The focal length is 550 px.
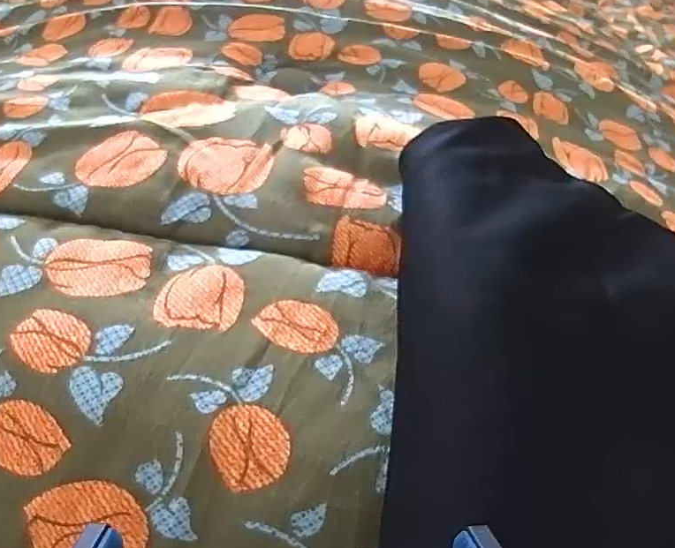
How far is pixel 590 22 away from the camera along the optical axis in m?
0.725

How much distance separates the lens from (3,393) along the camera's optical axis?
0.160 m

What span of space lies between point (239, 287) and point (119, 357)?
0.186 feet

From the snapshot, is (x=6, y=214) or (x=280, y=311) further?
(x=6, y=214)

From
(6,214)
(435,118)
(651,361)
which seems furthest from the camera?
(435,118)

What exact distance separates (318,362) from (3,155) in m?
0.214

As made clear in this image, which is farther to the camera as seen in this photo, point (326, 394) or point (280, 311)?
point (280, 311)

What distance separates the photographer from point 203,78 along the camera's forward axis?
0.336 meters

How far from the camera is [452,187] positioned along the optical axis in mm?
230

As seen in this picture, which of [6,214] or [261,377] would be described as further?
[6,214]

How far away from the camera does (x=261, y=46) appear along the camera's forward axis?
0.393m

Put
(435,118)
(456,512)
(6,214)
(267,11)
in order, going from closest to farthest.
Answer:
1. (456,512)
2. (6,214)
3. (435,118)
4. (267,11)

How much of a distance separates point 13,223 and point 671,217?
42.4cm

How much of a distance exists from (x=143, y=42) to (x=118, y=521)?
0.363 m

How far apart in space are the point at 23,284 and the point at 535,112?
382mm

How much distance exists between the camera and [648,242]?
231mm

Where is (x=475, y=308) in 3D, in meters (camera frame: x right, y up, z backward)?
(0.046, -0.010, -0.178)

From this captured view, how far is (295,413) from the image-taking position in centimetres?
17.7

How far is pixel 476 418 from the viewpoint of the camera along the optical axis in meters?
0.155

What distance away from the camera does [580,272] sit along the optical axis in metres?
0.198

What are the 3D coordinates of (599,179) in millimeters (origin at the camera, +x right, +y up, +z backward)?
(188, 75, -360)

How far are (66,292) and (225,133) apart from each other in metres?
0.132

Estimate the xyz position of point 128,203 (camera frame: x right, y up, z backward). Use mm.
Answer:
(-95, 36, -240)
